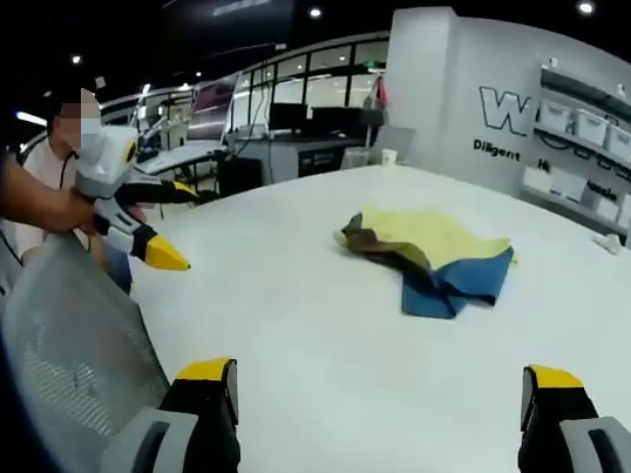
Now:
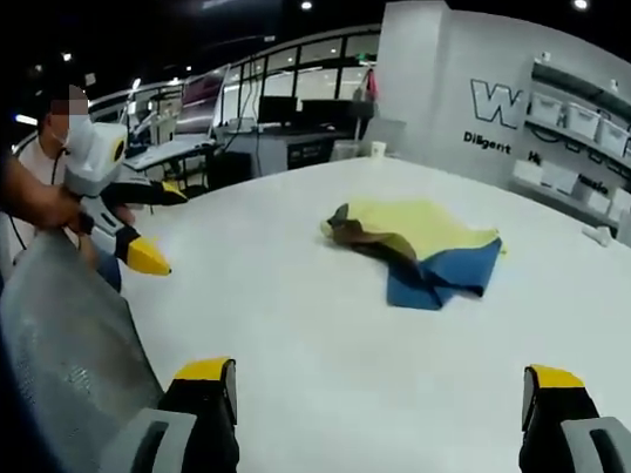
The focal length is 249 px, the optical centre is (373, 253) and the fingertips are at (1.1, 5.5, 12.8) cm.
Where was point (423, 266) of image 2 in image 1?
[437, 275]
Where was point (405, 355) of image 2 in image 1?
[418, 362]
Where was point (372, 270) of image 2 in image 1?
[386, 279]
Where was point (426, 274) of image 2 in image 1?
[440, 283]
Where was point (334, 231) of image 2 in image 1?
[349, 240]
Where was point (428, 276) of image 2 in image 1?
[442, 285]
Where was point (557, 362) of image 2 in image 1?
[558, 364]
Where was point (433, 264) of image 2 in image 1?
[446, 274]
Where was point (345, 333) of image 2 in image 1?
[359, 341]
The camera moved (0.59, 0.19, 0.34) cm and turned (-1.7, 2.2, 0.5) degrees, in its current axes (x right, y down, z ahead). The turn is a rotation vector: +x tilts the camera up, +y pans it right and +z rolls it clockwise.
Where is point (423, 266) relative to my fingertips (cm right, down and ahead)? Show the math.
Same point in image 1: (437, 275)
Lens distortion: small
Corrected for the turn = (437, 275) rotated by (1.7, -2.2, -0.5) degrees = (427, 267)
Shift in x = 427 - 423 = 4 px, too small to triangulate
Depth ~ 31.7 cm
Right of the camera = (x - centre x) * depth / focal length = (423 - 373) * 31.7 / 249 = 6.4 cm
Down from the camera = (y - centre y) * depth / focal length = (266 - 253) * 31.7 / 249 = 1.7 cm
From the fingertips = (right, down, depth) - fingertips = (6.4, 1.7, 31.7) - (1.1, 5.5, 12.8) = (5.3, -3.8, 18.9) cm
Between the fingers? no
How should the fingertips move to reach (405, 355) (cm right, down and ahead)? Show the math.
Same point in image 1: (418, 362)
Lens distortion: small
Corrected for the turn = (418, 362) rotated by (1.7, -2.2, -0.5) degrees = (409, 352)
Shift in x = 409 - 405 = 4 px, too small to triangulate
Depth ~ 22.3 cm
Right of the camera ~ 3.0 cm
Down from the camera ~ 9.8 cm
From the fingertips = (right, down, depth) - fingertips = (3.0, 9.8, 22.3) - (1.1, 5.5, 12.8) = (1.9, 4.3, 9.5) cm
Between the fingers? no
